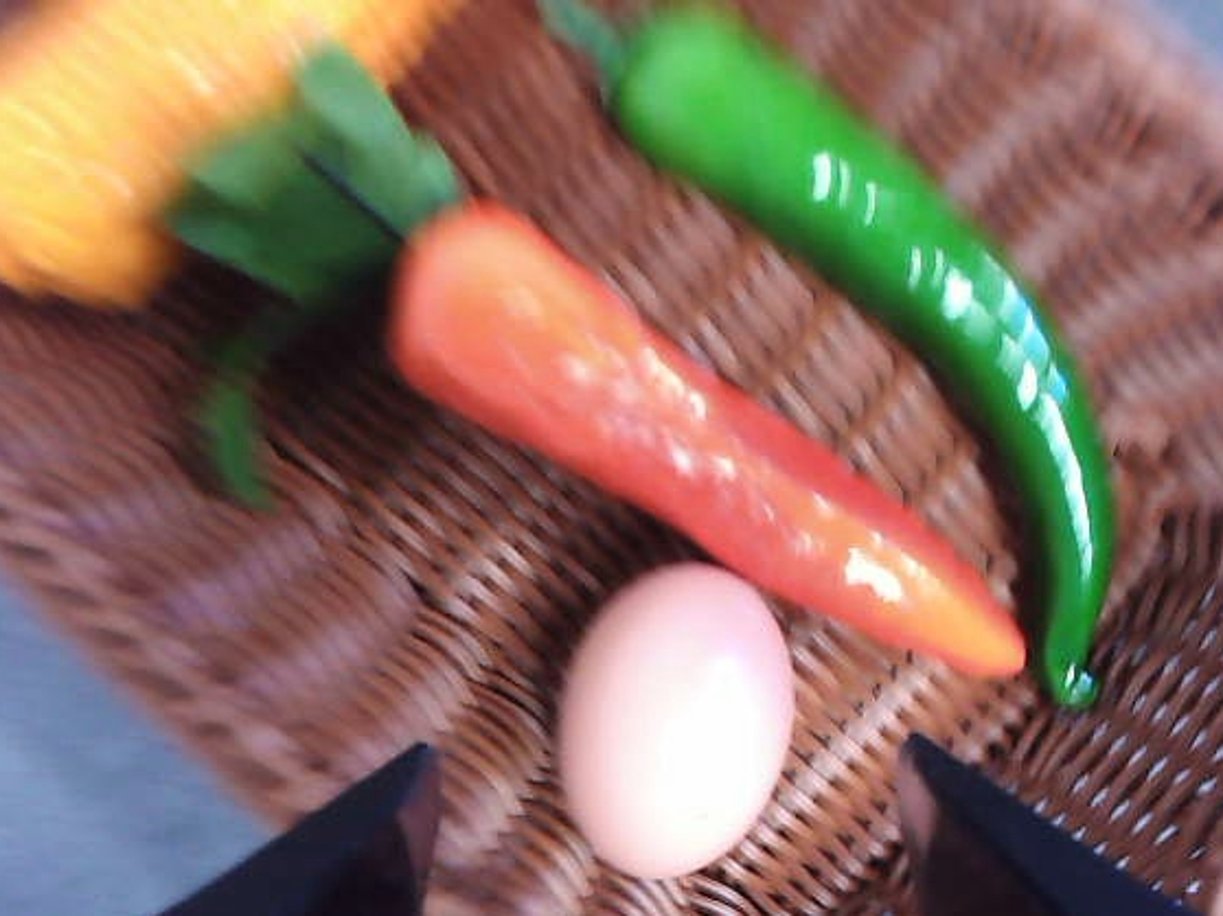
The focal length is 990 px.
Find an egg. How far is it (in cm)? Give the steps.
Pixel: (678, 691)
Edges: (675, 566), (675, 875)
Apparent size = 875 - 566 = 309 px
Physical size ≈ 5.7 cm
Distance from the camera = focal length × physical size / apparent size = 990 × 5.7 / 309 = 18.3 cm
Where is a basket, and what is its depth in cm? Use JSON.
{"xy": [424, 575], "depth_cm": 21.7}
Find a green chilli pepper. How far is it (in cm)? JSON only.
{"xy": [711, 104], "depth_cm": 18.8}
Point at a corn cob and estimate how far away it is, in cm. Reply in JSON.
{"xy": [88, 104], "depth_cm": 16.8}
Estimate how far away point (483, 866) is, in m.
0.18
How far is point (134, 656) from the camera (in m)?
0.16
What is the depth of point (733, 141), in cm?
18.9
